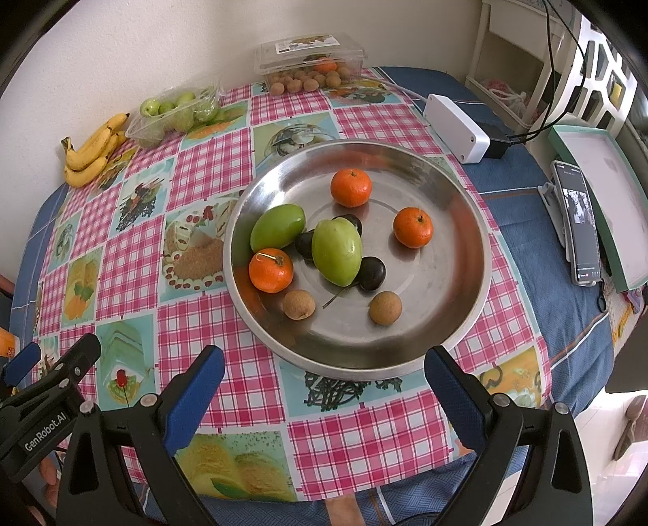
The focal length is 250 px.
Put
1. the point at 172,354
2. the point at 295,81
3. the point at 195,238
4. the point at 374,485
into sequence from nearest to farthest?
1. the point at 374,485
2. the point at 172,354
3. the point at 195,238
4. the point at 295,81

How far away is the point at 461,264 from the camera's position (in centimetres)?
20.2

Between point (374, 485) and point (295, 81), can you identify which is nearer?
point (374, 485)

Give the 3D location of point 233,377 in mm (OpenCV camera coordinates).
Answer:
(-76, 84, 190)

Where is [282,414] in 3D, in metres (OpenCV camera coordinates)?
(-0.032, 0.109, 0.176)

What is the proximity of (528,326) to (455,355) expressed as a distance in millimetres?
95

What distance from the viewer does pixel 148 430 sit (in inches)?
1.91

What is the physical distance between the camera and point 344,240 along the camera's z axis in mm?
177

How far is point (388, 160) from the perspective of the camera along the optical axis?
0.239 meters

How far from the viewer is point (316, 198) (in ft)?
0.810

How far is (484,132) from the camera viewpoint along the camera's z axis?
0.237 metres

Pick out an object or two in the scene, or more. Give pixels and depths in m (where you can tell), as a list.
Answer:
- stand [553, 213]
- white box [455, 127]: 0.244 m
- teal-rimmed box lid [608, 202]
- round metal plate [438, 278]: 0.208 m

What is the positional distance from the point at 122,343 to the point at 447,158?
0.453m

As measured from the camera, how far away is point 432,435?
156 mm

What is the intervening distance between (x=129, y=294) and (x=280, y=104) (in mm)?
353

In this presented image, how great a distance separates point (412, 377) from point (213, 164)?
33.5 cm

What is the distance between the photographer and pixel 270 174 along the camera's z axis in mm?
228

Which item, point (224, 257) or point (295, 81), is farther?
point (295, 81)
